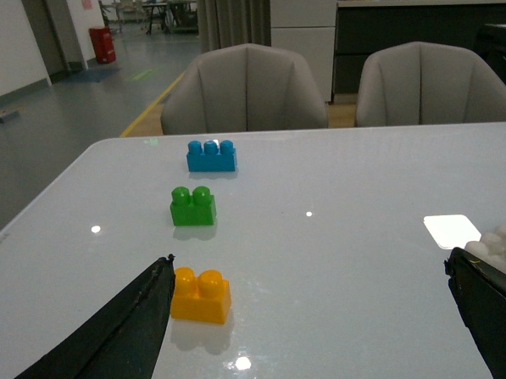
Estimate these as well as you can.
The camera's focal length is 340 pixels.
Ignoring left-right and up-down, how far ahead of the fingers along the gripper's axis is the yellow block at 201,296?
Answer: 17.6 cm
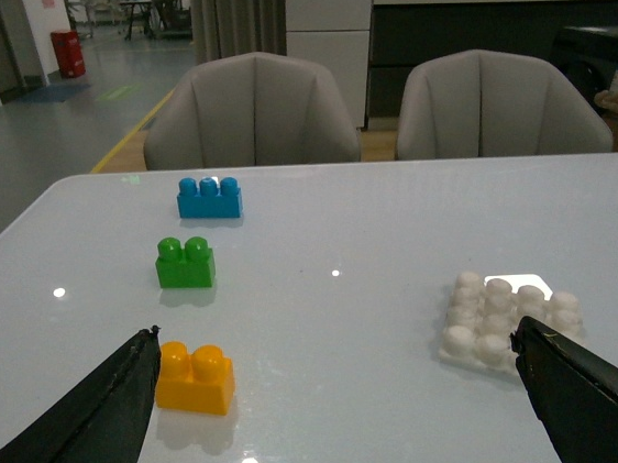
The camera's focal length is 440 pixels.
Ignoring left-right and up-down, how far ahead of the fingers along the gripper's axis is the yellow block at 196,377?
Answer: 17.8 cm
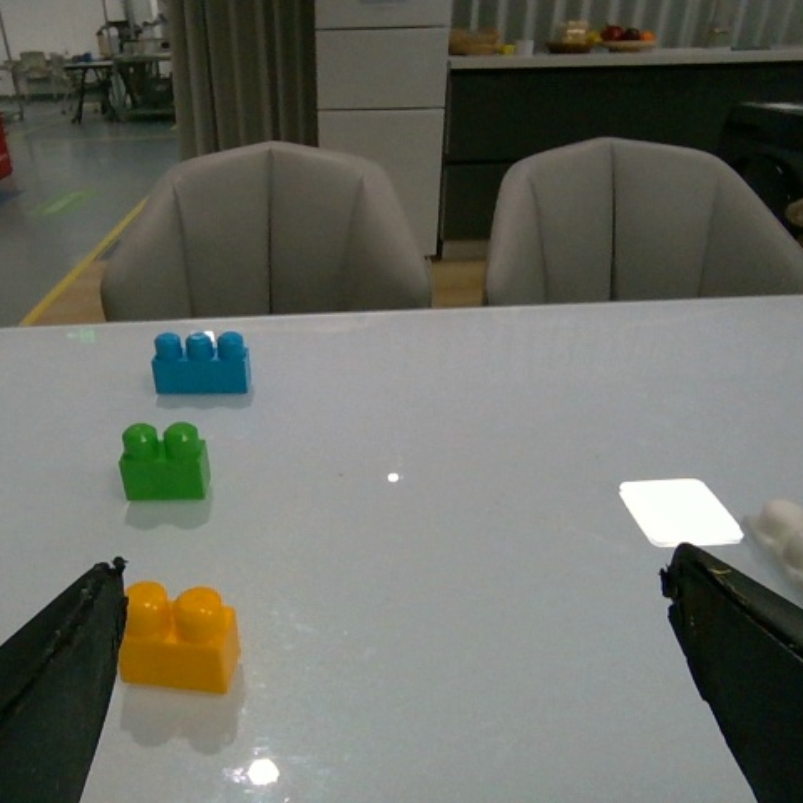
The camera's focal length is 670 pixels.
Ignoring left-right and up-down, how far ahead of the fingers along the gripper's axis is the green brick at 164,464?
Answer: 35.6 cm
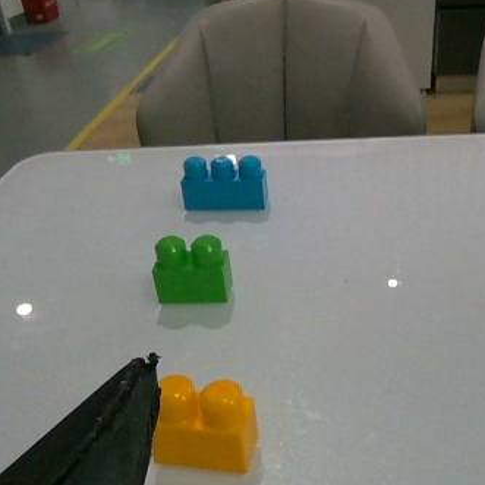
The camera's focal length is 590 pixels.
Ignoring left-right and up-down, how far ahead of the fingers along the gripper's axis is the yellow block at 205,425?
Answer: 17.7 cm
